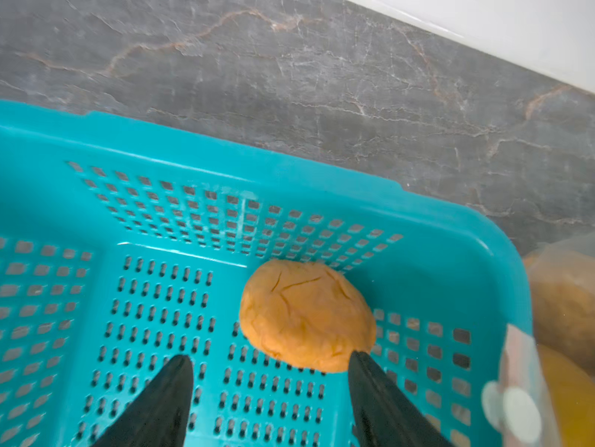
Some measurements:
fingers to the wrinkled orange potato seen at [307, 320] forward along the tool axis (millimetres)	47
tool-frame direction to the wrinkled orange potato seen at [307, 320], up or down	down
